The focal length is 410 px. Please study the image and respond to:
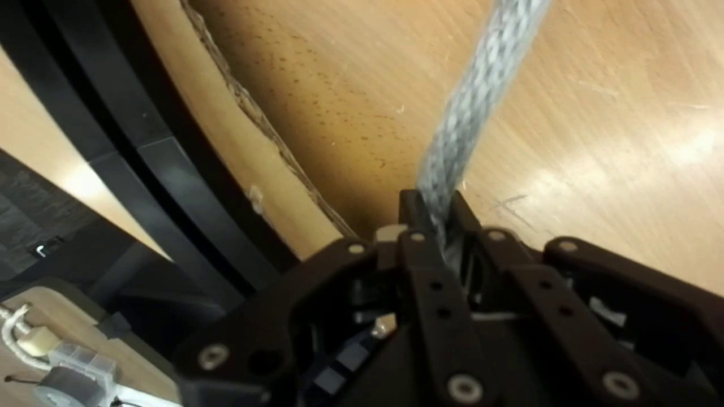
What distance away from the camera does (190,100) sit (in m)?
0.20

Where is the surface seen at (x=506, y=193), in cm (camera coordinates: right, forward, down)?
(8.6, 25.2, -0.3)

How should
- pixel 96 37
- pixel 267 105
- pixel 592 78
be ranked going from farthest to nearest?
pixel 267 105
pixel 592 78
pixel 96 37

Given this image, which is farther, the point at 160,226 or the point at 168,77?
the point at 160,226

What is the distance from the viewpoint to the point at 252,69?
0.795 ft

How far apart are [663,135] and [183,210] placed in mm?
253

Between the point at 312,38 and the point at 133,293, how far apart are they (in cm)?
122.3

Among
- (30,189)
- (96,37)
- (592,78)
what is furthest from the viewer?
(30,189)

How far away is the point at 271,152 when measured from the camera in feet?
0.69

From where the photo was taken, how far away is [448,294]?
95 mm

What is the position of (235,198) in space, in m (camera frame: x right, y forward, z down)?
(-0.070, 0.222, 0.000)

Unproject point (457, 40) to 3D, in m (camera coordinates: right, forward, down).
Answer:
(0.046, 0.207, -0.079)

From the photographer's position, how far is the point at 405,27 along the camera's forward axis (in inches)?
8.22

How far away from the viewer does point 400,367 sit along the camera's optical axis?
0.08 meters

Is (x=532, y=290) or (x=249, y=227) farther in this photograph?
(x=249, y=227)

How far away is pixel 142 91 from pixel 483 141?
0.574 feet

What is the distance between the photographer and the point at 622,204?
239mm

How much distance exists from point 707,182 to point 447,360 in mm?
224

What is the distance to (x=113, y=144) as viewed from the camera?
0.21 m

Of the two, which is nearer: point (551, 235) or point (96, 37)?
point (96, 37)

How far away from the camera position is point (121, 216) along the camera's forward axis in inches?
13.83

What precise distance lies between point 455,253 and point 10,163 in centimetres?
211.5
